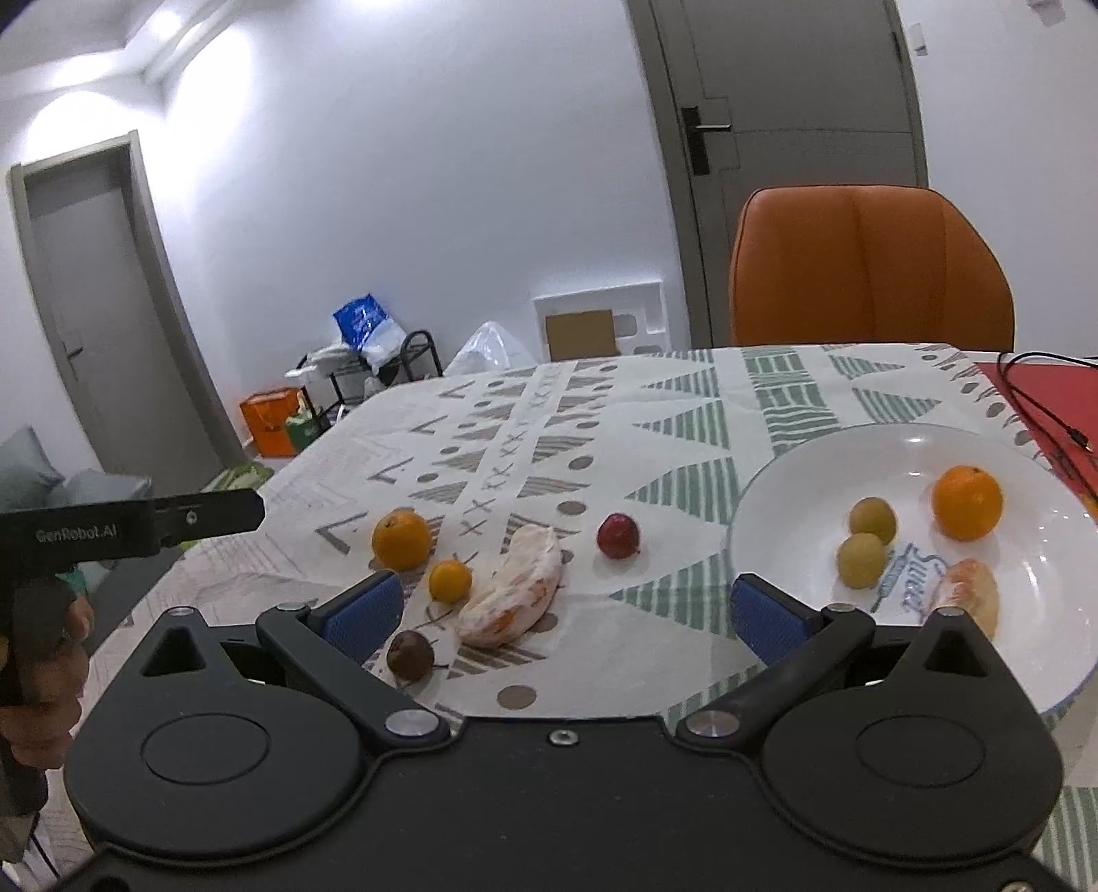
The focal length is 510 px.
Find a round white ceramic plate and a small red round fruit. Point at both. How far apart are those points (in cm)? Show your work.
Round white ceramic plate: pixel (783, 495), depth ≈ 25.3 cm
Small red round fruit: pixel (618, 536), depth ≈ 27.6 cm
Offset across the image ≈ 8.9 cm
Depth offset = 27.6 - 25.3 = 2.3 cm
Distance = √(offset across the image² + depth offset²) = √(8.9² + 2.3²) = 9.2 cm
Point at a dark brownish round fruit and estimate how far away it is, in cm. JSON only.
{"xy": [410, 656], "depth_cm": 22.6}
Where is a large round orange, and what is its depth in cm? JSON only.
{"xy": [402, 539], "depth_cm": 30.2}
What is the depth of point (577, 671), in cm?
22.1
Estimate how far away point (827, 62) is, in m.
1.078
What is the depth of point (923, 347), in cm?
42.3
